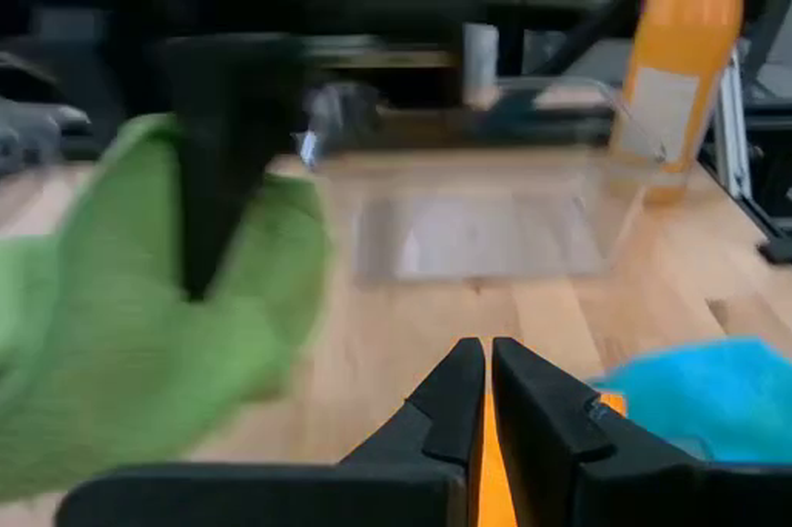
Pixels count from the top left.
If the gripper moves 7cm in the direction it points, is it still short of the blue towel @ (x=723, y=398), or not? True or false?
true

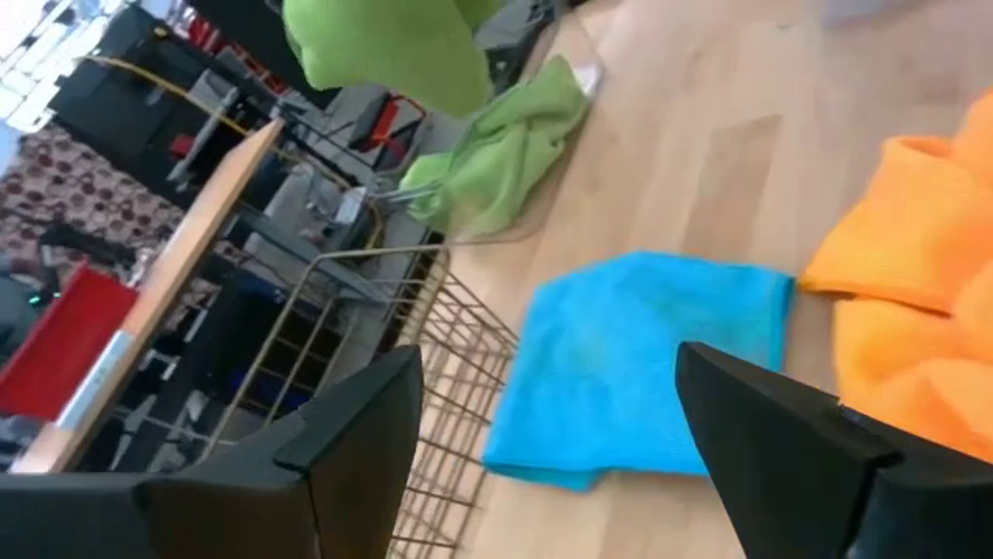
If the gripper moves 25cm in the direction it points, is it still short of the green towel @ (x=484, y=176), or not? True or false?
true

